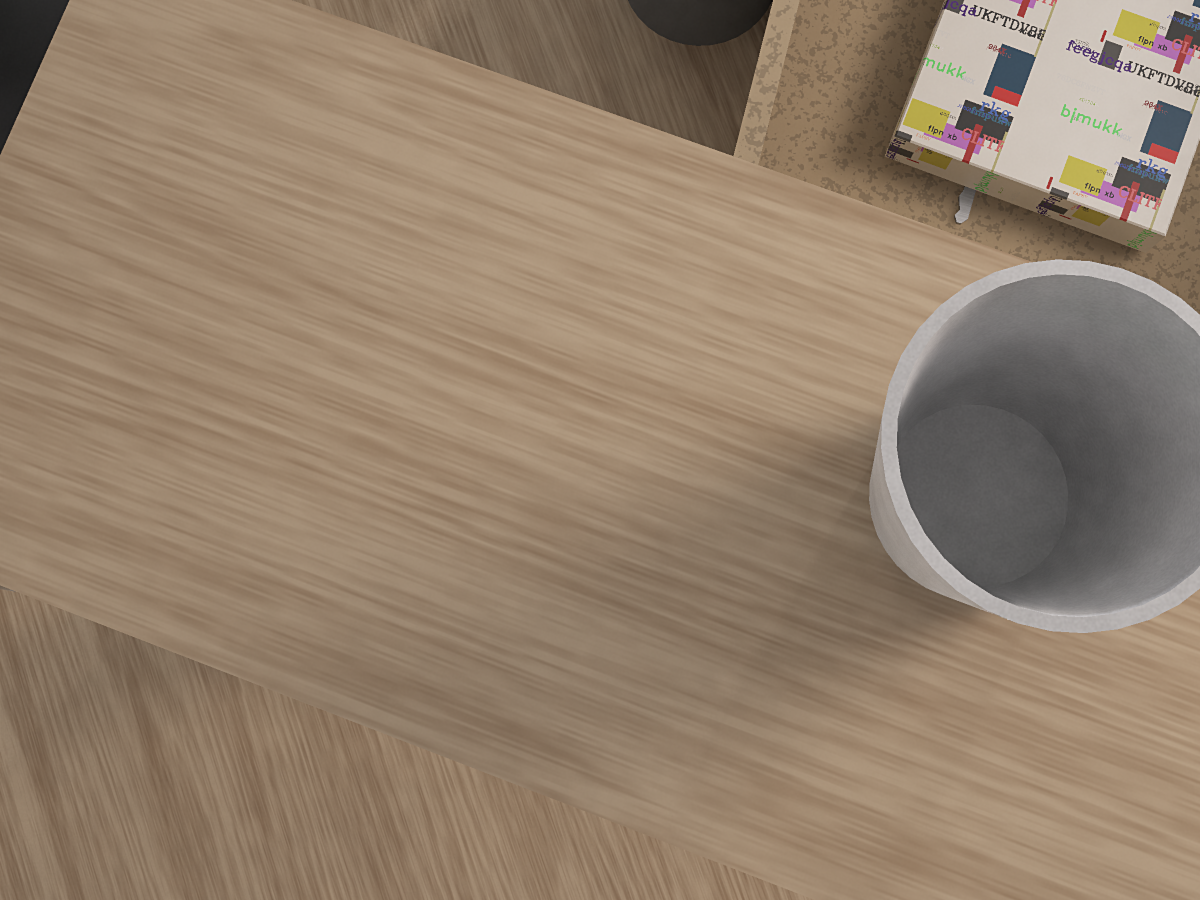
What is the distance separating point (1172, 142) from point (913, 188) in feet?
0.37

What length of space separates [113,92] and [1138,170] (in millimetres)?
459

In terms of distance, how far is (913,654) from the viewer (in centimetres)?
38.3

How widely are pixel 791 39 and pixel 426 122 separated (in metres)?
0.37

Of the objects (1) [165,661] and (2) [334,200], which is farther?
(1) [165,661]

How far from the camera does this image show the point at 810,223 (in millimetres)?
400

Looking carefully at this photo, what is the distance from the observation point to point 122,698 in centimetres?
69.4

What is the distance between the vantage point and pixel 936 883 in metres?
0.38

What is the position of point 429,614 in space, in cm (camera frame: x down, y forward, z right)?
(4.1, 38.6, -4.2)

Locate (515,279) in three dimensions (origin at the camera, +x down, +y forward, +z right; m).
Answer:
(-0.043, 0.399, -0.021)

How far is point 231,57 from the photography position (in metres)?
0.41

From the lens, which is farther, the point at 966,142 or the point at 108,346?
the point at 966,142

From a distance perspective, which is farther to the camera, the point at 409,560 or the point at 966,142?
the point at 966,142

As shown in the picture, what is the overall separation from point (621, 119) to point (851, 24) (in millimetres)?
365

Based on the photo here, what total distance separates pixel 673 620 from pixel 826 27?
16.96 inches

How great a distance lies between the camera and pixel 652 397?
393 mm

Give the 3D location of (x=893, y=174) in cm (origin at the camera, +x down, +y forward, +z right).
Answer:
(-12.7, 72.1, 13.5)

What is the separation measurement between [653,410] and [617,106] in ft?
1.22

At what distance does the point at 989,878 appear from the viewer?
0.38m

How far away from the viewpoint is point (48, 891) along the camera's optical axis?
0.68m

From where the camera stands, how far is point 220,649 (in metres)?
0.39
